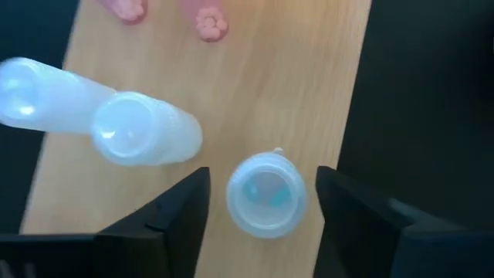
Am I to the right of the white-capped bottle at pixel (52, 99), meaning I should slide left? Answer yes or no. Yes.
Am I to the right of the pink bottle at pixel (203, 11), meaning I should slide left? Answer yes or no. Yes.
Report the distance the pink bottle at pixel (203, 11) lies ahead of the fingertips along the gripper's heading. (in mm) 92 mm.
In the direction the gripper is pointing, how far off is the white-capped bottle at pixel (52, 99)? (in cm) About 2.3 cm.
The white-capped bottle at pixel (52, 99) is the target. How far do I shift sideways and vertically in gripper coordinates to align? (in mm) Left 103 mm, up 32 mm.
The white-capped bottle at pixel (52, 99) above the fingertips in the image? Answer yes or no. Yes.
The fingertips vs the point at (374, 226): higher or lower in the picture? Higher.
